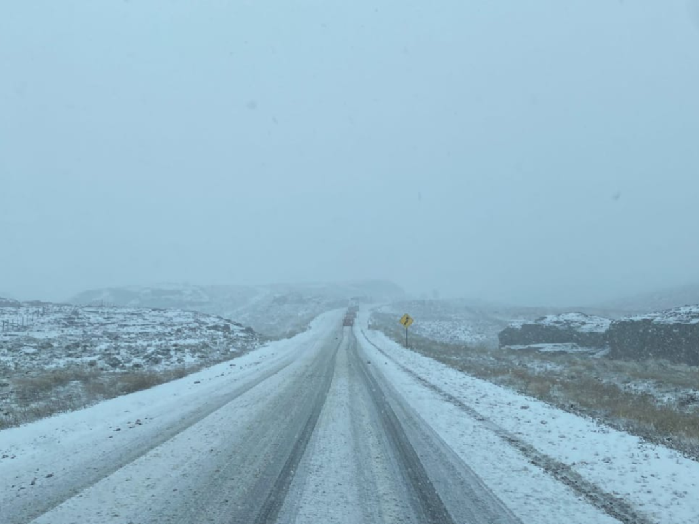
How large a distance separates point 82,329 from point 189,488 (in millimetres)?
27112

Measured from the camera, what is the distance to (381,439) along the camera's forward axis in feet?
27.5

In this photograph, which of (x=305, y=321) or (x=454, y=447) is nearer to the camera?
(x=454, y=447)

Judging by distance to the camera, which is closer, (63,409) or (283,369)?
(63,409)

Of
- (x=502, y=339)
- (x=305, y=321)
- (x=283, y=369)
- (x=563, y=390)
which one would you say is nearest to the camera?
(x=563, y=390)

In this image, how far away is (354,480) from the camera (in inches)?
246

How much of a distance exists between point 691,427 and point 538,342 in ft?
80.7

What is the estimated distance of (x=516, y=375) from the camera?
56.9ft

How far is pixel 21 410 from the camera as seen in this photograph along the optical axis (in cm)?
1098

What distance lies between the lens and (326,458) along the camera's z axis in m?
7.18

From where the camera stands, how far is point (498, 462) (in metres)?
7.13

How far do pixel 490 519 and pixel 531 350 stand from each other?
2834 centimetres

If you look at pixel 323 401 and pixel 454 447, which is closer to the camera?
pixel 454 447

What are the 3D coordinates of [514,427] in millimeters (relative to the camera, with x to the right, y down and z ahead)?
(3280, 3295, 9390)

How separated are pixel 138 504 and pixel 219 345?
969 inches

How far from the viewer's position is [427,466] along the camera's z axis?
6881 mm

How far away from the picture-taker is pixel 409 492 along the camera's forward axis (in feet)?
19.1

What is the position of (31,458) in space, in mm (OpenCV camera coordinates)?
(-4971, 3080, 7304)

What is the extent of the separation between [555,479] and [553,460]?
3.14 ft

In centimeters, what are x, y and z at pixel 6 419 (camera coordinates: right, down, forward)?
(-735, 339, 1003)

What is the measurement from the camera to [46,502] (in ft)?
17.9

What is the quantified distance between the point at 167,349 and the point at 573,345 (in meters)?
25.0

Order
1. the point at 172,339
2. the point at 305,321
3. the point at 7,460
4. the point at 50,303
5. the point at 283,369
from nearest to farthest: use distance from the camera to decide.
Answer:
the point at 7,460 < the point at 283,369 < the point at 172,339 < the point at 50,303 < the point at 305,321
